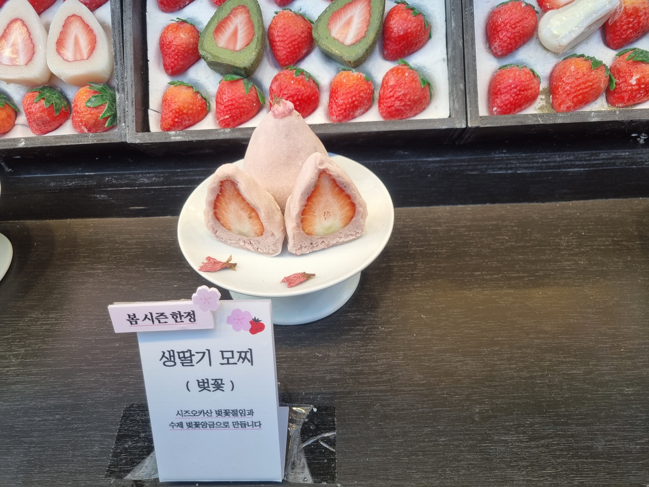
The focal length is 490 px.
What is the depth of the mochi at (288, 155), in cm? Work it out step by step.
Edge pixels: (276, 98), (282, 213)
Physical size ≈ 8.2 cm
Size in the image = sqrt((282 - 276)^2 + (213 - 98)^2) = 115 px
Distance from the camera = focal length * physical size / size in the image = 490 * 8.2 / 115 = 34.9 cm
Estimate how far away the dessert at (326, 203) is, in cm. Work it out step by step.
Edge pixels: (317, 152), (317, 250)
Physical size ≈ 6.5 cm
Size in the image = 250 - 152 = 98 px
Distance from the camera = focal length * physical size / size in the image = 490 * 6.5 / 98 = 32.5 cm
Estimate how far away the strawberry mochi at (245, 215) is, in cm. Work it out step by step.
Edge pixels: (233, 163), (234, 246)
Physical size ≈ 5.6 cm
Size in the image = sqrt((234 - 233)^2 + (246 - 163)^2) = 83 px
Distance from the camera = focal length * physical size / size in the image = 490 * 5.6 / 83 = 33.1 cm
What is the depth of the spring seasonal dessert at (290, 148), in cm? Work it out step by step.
Edge pixels: (275, 98), (282, 212)
Physical size ≈ 8.1 cm
Size in the image = sqrt((282 - 275)^2 + (212 - 98)^2) = 114 px
Distance from the camera = focal length * physical size / size in the image = 490 * 8.1 / 114 = 34.8 cm
